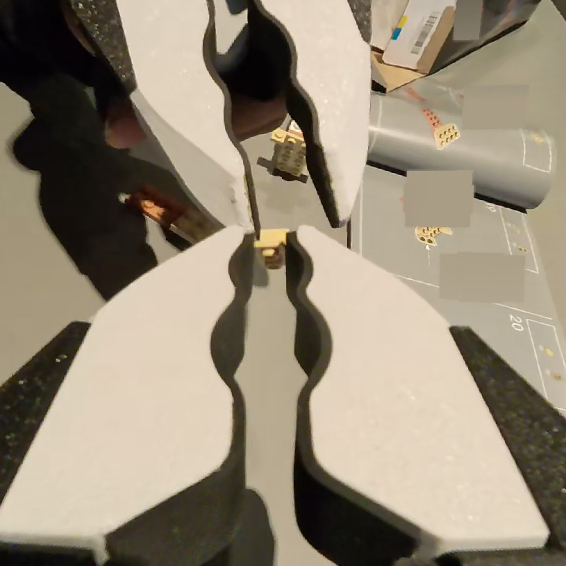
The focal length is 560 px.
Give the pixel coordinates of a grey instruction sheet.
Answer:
(471, 256)

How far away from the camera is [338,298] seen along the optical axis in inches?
4.02

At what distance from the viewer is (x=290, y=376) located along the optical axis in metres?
0.25

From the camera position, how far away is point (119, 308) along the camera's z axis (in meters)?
0.10

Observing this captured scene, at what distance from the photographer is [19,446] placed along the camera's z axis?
2.87 inches

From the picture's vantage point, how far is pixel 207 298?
10.1 centimetres

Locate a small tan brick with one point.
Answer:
(269, 248)

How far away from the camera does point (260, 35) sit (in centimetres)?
17.6

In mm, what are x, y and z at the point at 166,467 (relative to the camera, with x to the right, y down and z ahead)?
(-15, 23, 71)

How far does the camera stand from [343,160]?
0.16m

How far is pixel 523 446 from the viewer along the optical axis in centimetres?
7.6
